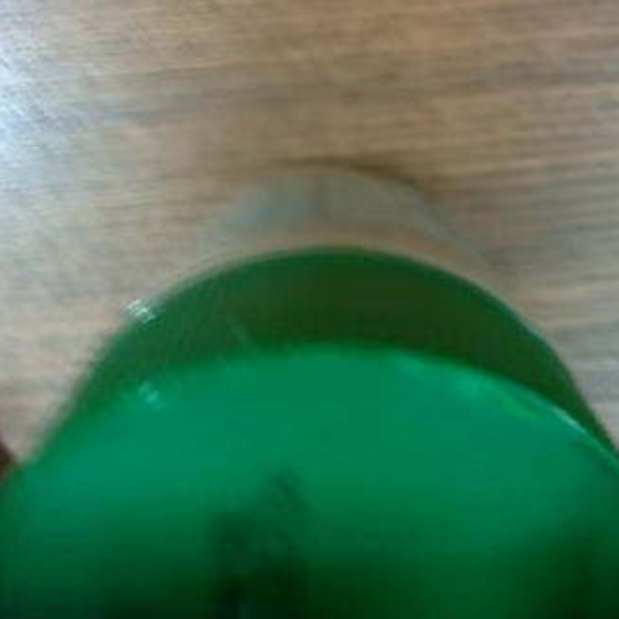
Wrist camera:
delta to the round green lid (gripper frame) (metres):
0.001 to the left, 0.025 up, 0.023 back
